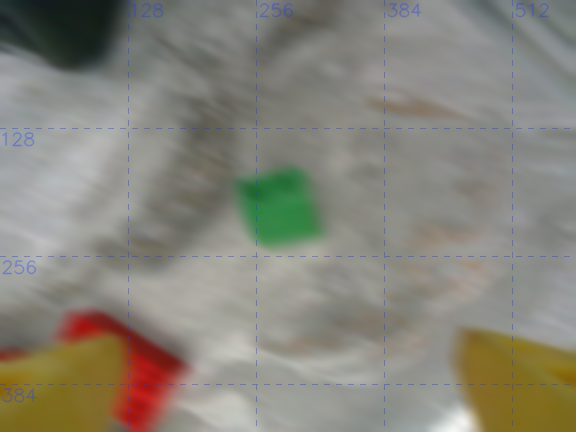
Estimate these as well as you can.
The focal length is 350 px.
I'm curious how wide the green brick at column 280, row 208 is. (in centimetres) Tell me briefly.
The green brick at column 280, row 208: about 3.2 cm.
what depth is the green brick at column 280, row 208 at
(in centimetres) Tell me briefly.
Looks like 16.0 cm.
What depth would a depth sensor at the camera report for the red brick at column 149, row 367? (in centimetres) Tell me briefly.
About 17.0 cm from the camera.
